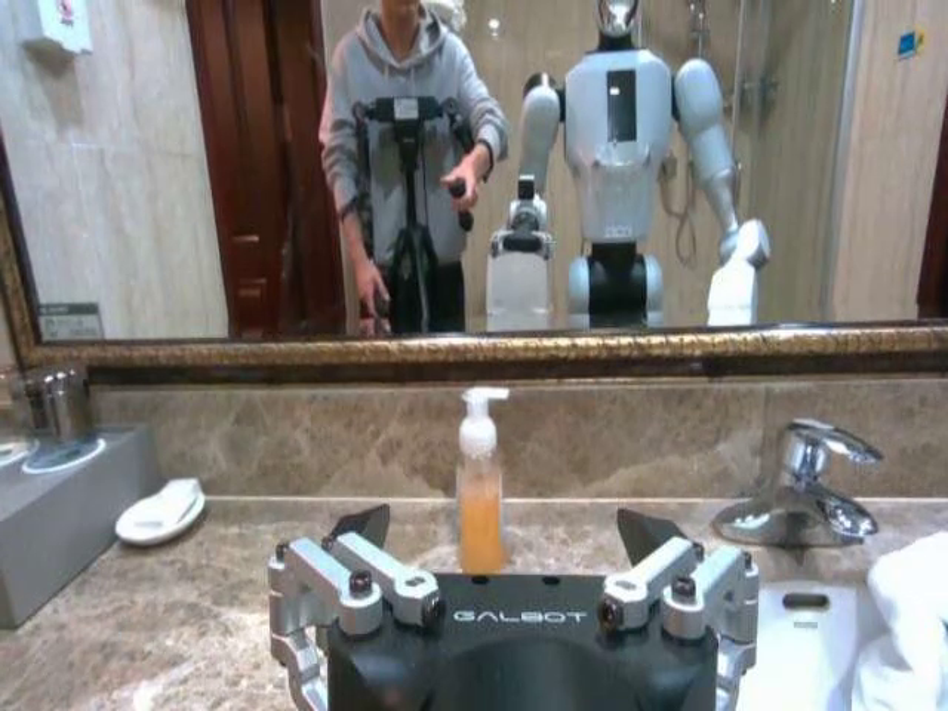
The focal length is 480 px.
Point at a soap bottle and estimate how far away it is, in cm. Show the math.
Position in the image: (479, 473)
Endpoints: (456, 480), (501, 481)
Apparent size = sqrt((501 - 456)^2 + (481 - 480)^2) = 45 px
Physical size ≈ 4.0 cm
Depth = focal length * physical size / apparent size = 480 * 4.0 / 45 = 42.7 cm
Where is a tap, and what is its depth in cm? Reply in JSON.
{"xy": [794, 511], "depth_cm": 42.8}
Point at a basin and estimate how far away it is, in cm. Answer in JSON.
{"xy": [818, 625], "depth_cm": 42.1}
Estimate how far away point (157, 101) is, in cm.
84.9
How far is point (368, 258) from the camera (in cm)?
116.5
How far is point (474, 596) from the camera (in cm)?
12.3
